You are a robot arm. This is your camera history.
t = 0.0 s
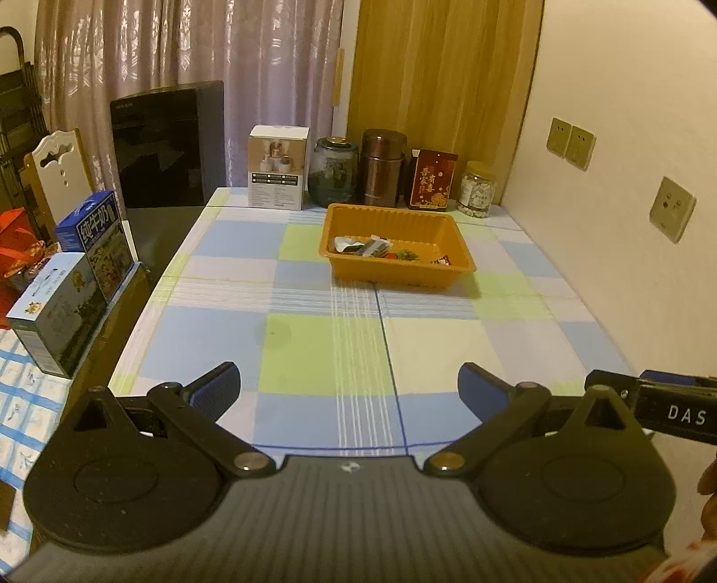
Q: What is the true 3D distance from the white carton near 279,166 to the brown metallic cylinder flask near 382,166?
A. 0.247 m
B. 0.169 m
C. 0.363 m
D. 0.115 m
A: A.
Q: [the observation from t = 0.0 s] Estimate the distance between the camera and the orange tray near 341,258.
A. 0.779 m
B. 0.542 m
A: B.
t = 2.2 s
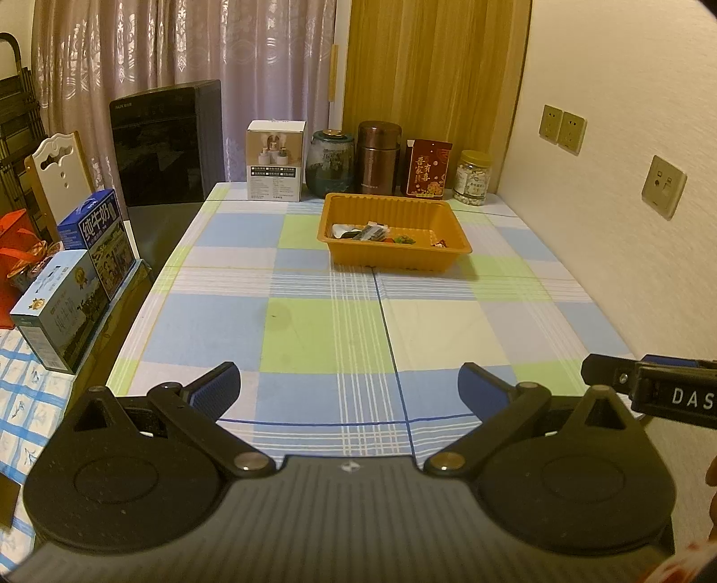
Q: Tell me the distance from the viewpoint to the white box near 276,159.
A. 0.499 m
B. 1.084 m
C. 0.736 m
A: C.
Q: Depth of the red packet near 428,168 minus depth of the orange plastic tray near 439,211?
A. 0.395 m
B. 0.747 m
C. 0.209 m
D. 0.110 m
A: D.
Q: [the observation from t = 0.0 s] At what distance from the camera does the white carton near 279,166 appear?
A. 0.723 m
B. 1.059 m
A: A.
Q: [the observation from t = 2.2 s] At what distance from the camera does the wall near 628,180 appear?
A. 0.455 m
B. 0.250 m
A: A.
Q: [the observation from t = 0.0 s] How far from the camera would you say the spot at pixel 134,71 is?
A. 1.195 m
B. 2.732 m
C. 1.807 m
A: A.
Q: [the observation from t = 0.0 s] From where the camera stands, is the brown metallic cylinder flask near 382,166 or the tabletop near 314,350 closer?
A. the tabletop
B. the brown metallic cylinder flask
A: A.
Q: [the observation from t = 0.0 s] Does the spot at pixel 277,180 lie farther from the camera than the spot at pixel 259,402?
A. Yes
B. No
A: A.
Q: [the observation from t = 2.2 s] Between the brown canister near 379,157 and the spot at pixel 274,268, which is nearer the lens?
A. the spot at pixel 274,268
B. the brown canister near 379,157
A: A.
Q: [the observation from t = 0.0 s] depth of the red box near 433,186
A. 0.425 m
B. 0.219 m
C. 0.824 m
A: C.
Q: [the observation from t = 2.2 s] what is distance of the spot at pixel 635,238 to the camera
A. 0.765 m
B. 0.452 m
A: B.
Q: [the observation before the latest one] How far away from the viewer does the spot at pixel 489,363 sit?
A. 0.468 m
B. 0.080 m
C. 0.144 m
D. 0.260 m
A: A.
